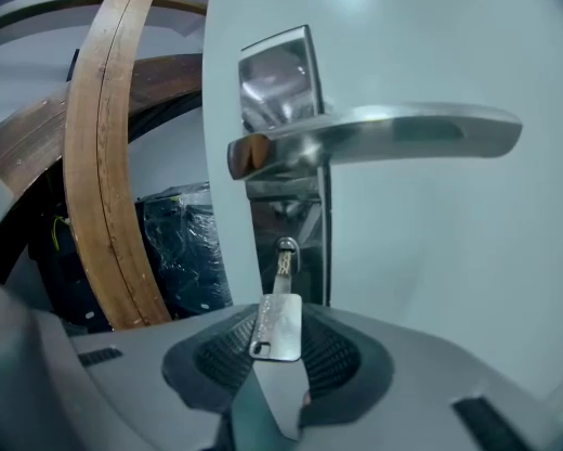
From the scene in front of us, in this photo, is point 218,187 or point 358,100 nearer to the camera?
point 358,100

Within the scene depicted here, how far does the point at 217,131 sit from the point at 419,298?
24.1cm

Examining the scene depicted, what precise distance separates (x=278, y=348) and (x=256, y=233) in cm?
9.5

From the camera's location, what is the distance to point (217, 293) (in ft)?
2.66

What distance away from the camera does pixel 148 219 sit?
0.73m

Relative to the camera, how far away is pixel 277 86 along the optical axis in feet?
0.35

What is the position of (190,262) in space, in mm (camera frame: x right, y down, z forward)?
(-460, 189, 752)

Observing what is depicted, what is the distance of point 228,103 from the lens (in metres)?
0.13

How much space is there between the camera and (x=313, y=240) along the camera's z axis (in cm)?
12.6

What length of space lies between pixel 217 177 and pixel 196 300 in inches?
36.95

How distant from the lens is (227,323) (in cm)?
7.7

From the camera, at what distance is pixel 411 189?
93 mm

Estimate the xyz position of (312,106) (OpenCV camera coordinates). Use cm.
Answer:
(2.2, -8.5, 10.1)

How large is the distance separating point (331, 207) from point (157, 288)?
0.48 m

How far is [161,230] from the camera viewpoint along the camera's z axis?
72.3 cm

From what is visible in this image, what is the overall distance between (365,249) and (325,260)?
3.3cm

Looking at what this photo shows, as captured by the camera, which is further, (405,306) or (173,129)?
(173,129)

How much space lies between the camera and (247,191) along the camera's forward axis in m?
0.14

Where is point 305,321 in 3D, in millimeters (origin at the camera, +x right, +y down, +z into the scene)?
(15, 60, 94)

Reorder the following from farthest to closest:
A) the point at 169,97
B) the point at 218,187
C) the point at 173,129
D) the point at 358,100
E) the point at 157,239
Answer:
the point at 173,129, the point at 157,239, the point at 169,97, the point at 218,187, the point at 358,100

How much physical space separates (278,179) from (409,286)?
13.6cm

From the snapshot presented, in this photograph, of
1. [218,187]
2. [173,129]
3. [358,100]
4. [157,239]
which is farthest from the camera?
[173,129]

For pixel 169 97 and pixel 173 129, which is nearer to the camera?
pixel 169 97
